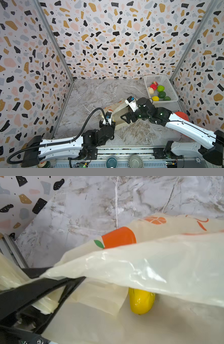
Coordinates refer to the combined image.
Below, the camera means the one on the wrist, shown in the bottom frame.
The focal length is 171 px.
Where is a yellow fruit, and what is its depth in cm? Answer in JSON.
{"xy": [140, 301], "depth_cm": 30.0}
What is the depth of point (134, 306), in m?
0.308
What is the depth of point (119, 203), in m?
0.436
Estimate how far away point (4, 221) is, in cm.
56.4
